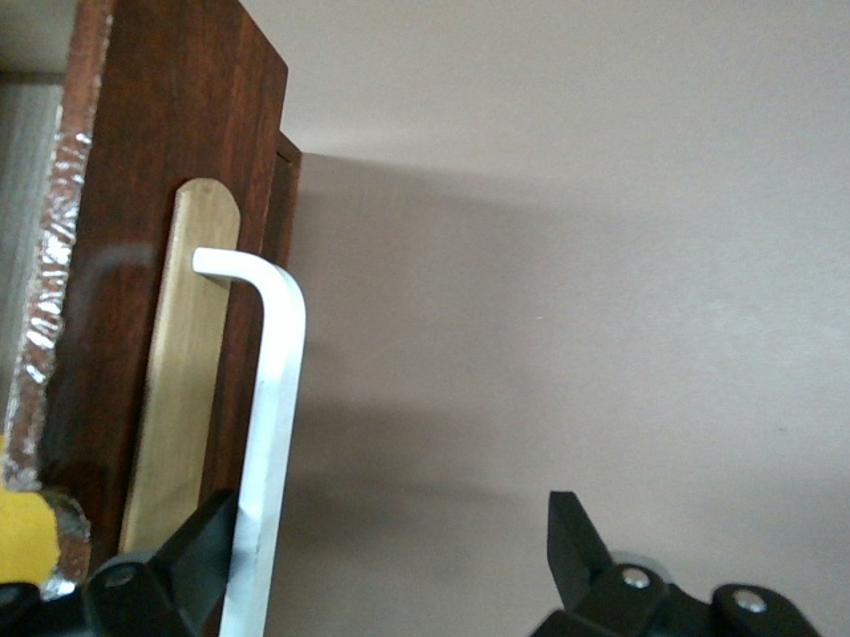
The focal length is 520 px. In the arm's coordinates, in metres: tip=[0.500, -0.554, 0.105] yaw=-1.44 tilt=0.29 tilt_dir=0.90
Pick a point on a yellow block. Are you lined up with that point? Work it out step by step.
Yellow block: pixel (28, 520)
Spot straight below the gripper: (453, 464)
Offset right in the picture ≈ -0.101 m
Offset up in the picture ≈ 0.005 m, after correcting for the viewing angle (in raw pixels, the point is below the landing spot)
Picture right, in the arm's axes = (cos(yaw), sin(yaw)) = (cos(-1.44), sin(-1.44)) = (0.130, -0.991)
Picture up, in the arm's axes = (-sin(yaw), cos(yaw)) = (0.991, 0.130)
Move = offset right × picture right + offset up × picture up = -0.101 × (0.130, -0.991) + 0.005 × (0.991, 0.130) = (-0.008, 0.101) m
Goal = tip + move = (0.500, -0.554) + (-0.008, 0.101) = (0.492, -0.453) m
Length of the move = √((-0.008)² + 0.101²) = 0.101 m
Lined up (within 0.02 m)? 0.101 ≥ 0.02, so no
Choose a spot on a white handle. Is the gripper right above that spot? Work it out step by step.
White handle: pixel (282, 344)
Spot straight below the gripper: (453, 464)
Offset right in the picture ≈ -0.021 m
Offset up in the picture ≈ 0.054 m
Picture right, in the arm's axes = (cos(yaw), sin(yaw)) = (cos(-1.44), sin(-1.44)) = (0.130, -0.991)
Picture up, in the arm's axes = (-sin(yaw), cos(yaw)) = (0.991, 0.130)
Move = offset right × picture right + offset up × picture up = -0.021 × (0.130, -0.991) + 0.054 × (0.991, 0.130) = (0.051, 0.028) m
Goal = tip + move = (0.500, -0.554) + (0.051, 0.028) = (0.551, -0.526) m
Length of the move = √(0.051² + 0.028²) = 0.058 m
Lined up (within 0.02 m)? 0.058 ≥ 0.02, so no
